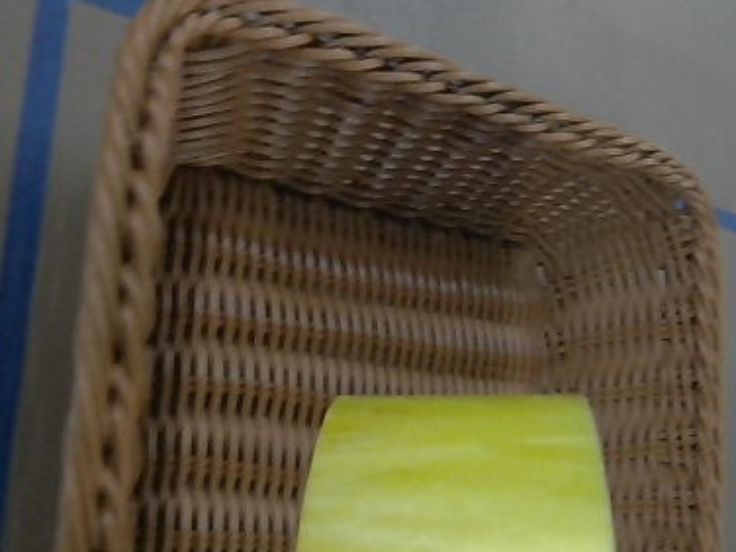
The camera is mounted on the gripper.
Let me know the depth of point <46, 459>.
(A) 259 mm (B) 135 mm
A
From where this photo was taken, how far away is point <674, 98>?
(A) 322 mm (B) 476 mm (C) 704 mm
B
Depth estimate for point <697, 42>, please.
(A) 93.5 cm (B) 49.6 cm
B
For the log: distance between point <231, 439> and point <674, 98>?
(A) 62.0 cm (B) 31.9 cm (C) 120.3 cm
B
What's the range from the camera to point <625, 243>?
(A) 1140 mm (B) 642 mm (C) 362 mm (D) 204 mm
C
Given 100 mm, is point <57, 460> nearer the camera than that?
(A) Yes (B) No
B
